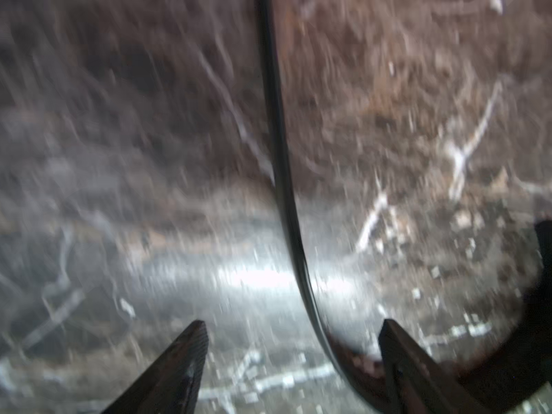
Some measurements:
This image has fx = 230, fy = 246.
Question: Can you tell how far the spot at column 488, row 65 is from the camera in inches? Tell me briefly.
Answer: 5.0 inches, roughly.

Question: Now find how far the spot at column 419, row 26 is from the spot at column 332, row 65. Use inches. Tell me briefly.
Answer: Looks like 2.1 inches.

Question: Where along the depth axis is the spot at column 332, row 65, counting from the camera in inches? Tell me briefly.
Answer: Roughly 4.6 inches.

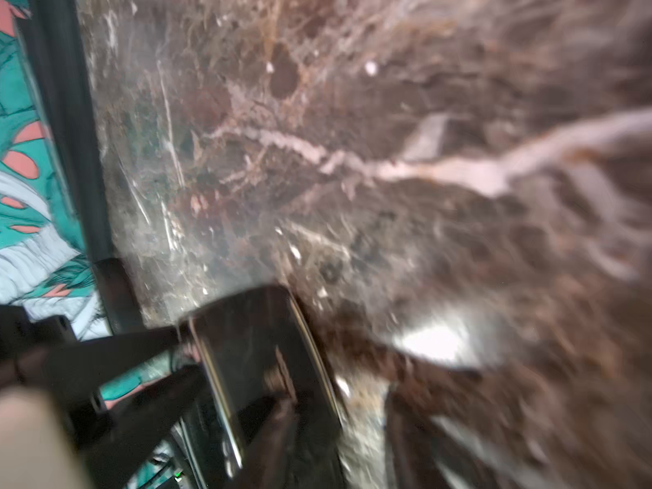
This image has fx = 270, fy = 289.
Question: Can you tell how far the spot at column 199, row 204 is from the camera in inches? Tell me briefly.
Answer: 6.9 inches, roughly.

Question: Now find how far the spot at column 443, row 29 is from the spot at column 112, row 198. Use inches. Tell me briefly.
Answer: Looks like 17.6 inches.

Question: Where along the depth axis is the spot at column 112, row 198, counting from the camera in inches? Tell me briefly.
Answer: Roughly 15.0 inches.

